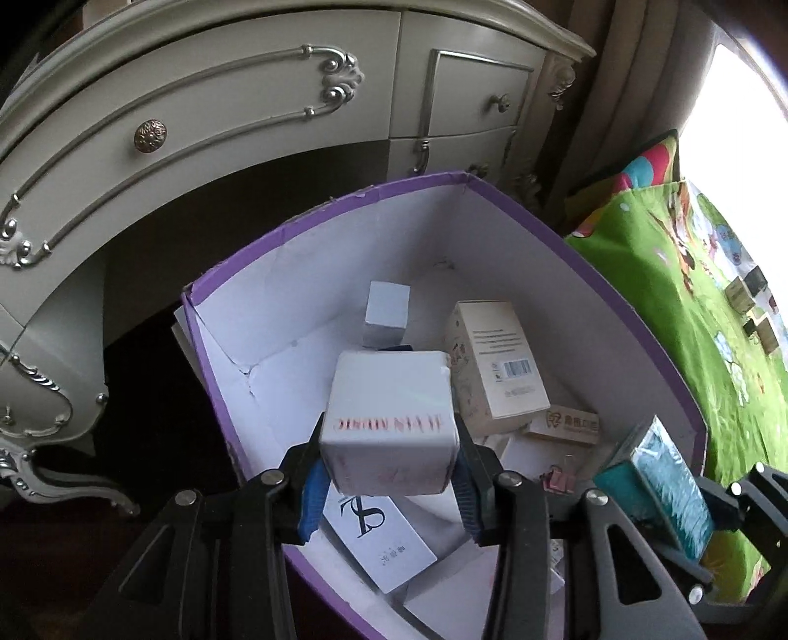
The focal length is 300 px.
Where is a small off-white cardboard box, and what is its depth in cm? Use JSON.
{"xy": [389, 438], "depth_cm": 8.6}
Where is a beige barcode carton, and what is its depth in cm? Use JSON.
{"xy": [496, 378], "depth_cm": 20.2}
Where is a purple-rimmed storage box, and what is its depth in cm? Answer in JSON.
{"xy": [272, 316], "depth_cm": 22.6}
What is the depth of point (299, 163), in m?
0.30
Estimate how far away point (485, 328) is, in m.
0.22
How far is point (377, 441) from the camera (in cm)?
8.6
